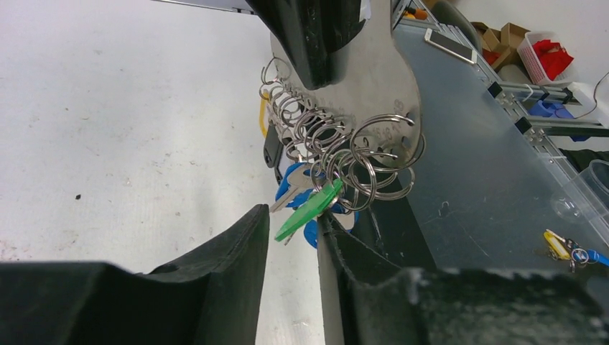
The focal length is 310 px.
Between the point at <444, 239> and the point at <275, 247>, the one more in the foreground is the point at <275, 247>.
The scene depth at the white bench at <108, 129> is 41.3 centimetres.
The keys at <296, 188> are at a depth of 17.2 centimetres.
How much farther the point at <467, 56> is than the point at <347, 160> from the camera: 70.6 centimetres.
The point at <396, 101> sits 9.7 centimetres from the camera.
The photo places the point at <177, 47> at a depth of 54.6 centimetres.
Looking through the camera, the point at <594, 49> is about 176.0 centimetres away.
